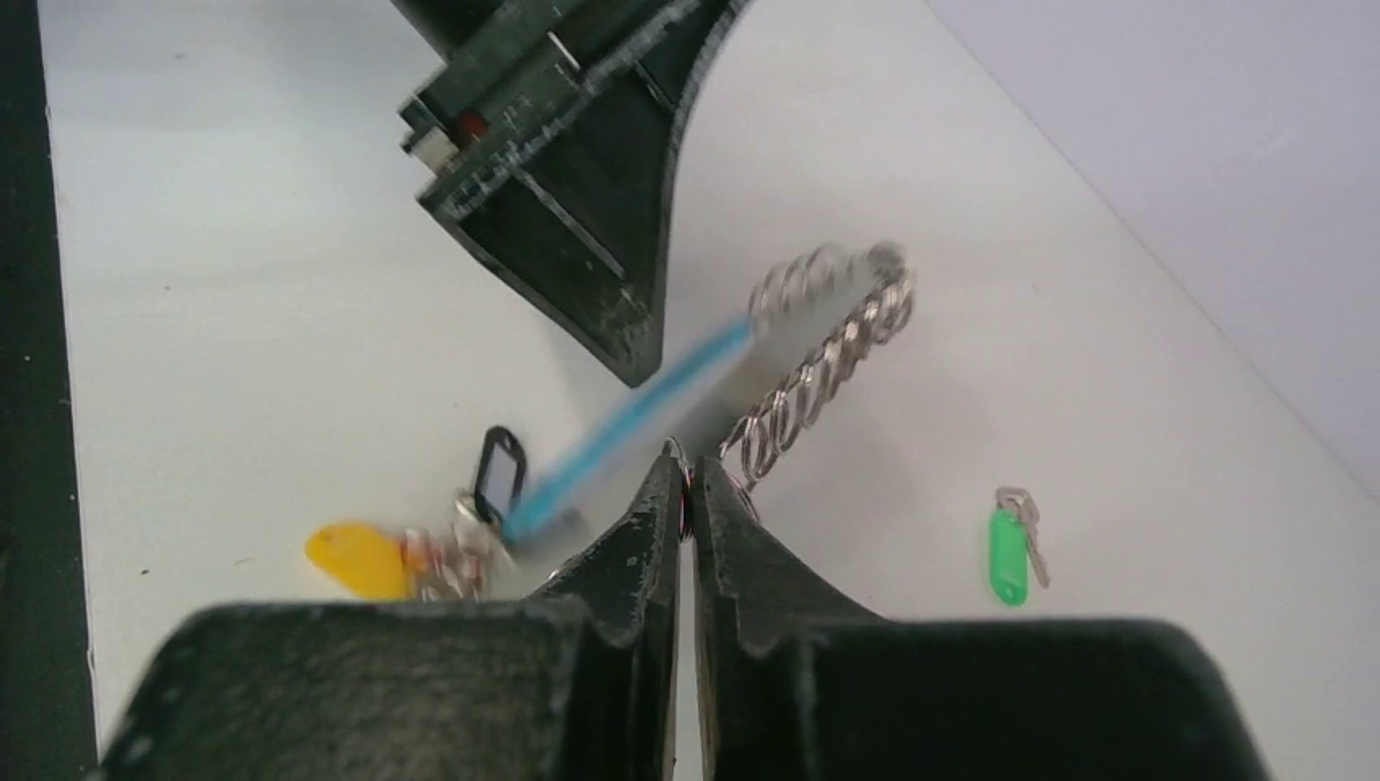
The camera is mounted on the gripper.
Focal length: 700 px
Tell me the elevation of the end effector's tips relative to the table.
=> Roughly 0.130 m
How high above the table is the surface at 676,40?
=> Roughly 0.172 m
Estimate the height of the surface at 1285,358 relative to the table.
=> Roughly 0.022 m
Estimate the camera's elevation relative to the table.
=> Roughly 0.255 m
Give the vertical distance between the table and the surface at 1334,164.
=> Roughly 0.123 m
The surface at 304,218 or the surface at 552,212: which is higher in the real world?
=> The surface at 552,212
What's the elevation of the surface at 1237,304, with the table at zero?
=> Roughly 0.023 m
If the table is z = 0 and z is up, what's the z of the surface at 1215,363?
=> Roughly 0.000 m
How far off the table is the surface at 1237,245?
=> Roughly 0.050 m
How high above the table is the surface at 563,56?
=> Roughly 0.160 m
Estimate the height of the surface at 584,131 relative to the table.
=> Roughly 0.146 m
